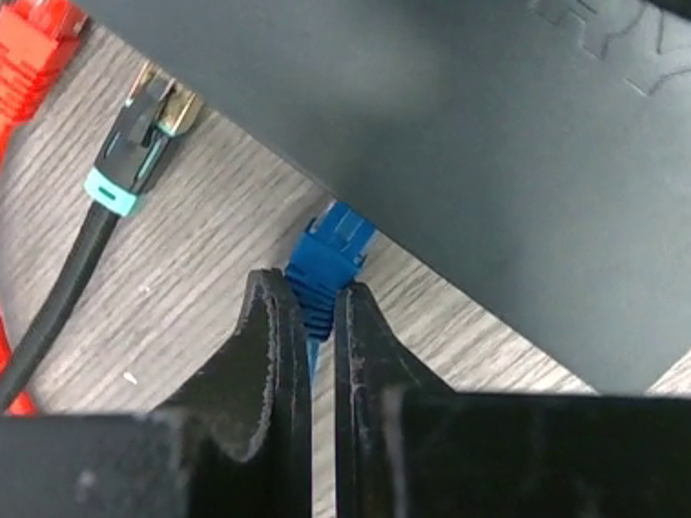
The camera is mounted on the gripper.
Query: Depth estimate for the surface at (82, 66), please. Tell me briefly.
Result: About 0.151m from the camera.
Query: Along the viewing direction, how far away is the surface at (617, 24)? Tell me briefly.
Result: Approximately 0.104m.
Query: Please report how much more distance separates the camera from the surface at (166, 252) than from the surface at (505, 296). Tell me briefly.
Result: 0.040m behind.
Query: Looking at this photo, what's the depth of the surface at (604, 349)? Tell me briefly.
Result: Approximately 0.122m.
Query: How much distance lies between the surface at (86, 59) and the surface at (604, 349), point to point? Tell me briefly.
Result: ~0.118m
Query: What's the distance from my viewpoint to the surface at (86, 59)? Tell me briefly.
Result: 0.150m, roughly.
Query: Find the distance between the surface at (228, 73) and the camera. Tell me briefly.
Result: 0.117m from the camera.
